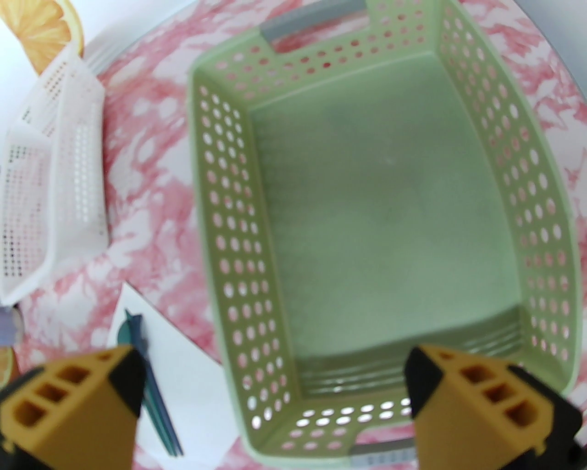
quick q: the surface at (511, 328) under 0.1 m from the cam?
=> Nope
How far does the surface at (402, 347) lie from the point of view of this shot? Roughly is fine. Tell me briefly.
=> Roughly 0.20 m.
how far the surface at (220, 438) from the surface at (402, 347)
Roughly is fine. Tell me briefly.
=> Around 0.20 m, point to point.
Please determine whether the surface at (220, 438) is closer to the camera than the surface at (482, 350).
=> Nope
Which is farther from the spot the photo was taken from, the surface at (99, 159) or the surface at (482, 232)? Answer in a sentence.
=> It's the surface at (99, 159).
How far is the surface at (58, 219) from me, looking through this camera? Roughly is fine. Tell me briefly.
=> Maybe 0.24 m.
